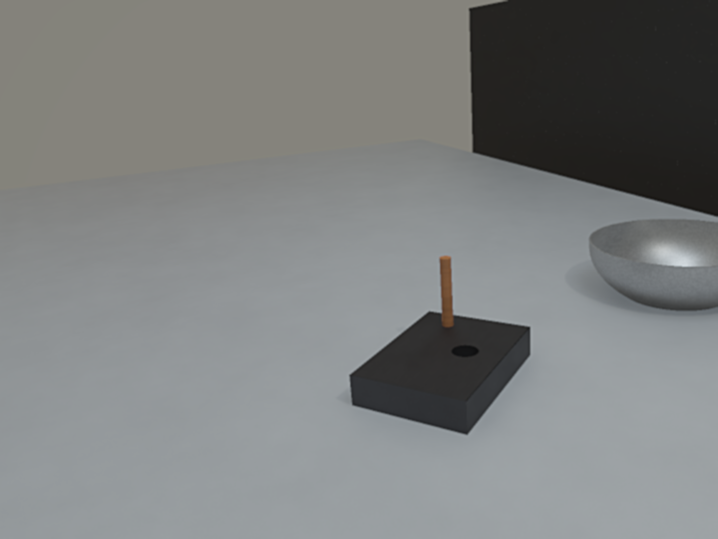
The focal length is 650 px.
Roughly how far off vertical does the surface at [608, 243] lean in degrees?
17
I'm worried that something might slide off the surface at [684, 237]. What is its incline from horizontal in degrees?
72
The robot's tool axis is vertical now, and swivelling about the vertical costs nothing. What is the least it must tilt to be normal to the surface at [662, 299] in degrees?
47
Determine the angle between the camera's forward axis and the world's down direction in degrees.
72
